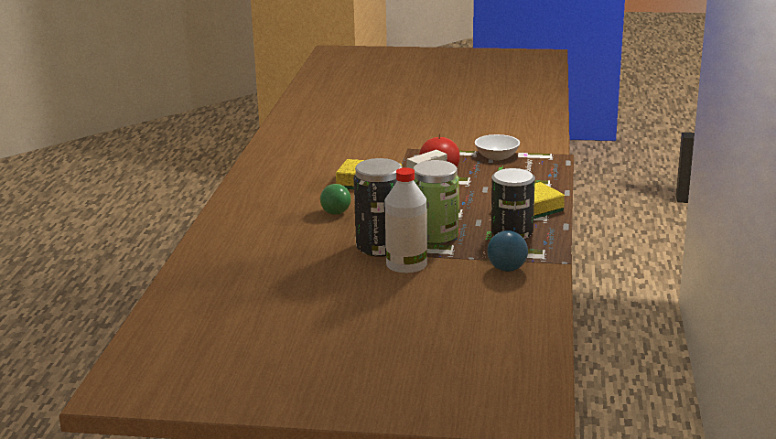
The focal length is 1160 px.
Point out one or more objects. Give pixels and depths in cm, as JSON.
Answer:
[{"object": "jar", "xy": [439, 198], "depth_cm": 196.5}, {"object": "bottle", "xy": [405, 225], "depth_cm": 187.4}]

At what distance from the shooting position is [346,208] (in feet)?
6.941

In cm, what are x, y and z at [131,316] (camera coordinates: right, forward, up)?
(-39.7, 179.3, -15.1)

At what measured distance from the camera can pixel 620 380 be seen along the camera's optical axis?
9.821 feet

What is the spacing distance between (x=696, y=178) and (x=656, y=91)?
2168mm

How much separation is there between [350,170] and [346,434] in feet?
2.713

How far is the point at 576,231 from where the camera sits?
12.547ft

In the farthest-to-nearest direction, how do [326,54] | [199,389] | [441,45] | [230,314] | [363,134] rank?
[441,45], [326,54], [363,134], [230,314], [199,389]

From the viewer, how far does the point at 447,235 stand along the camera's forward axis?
1999 mm

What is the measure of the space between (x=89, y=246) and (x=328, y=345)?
89.80 inches

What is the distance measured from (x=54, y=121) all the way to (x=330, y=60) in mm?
2002

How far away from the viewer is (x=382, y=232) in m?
1.943

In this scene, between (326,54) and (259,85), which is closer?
(326,54)

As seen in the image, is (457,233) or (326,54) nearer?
(457,233)

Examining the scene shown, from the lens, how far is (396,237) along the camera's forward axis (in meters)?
1.888

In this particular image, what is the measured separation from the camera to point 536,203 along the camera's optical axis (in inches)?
82.06

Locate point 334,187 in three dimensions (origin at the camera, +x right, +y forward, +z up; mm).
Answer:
(-97, 2107, 57)

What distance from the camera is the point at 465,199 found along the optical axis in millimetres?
2182
